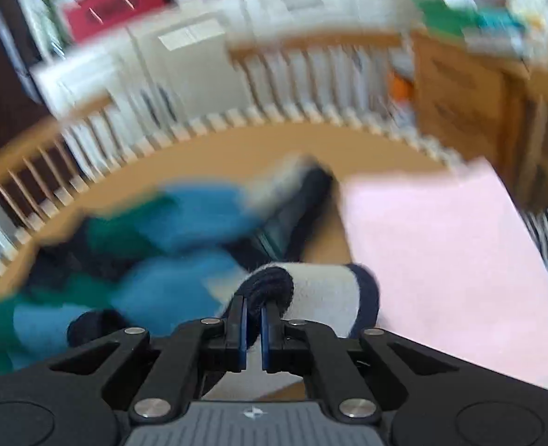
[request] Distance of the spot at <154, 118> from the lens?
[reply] Approximately 130.8 cm.
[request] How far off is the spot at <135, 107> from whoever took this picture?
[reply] 126.5 cm or so.
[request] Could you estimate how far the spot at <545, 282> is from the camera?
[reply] Roughly 27.1 cm from the viewpoint.
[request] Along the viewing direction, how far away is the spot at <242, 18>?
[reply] Estimated at 112.6 cm.
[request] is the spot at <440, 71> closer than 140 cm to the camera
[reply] yes
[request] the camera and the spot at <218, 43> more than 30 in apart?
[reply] yes
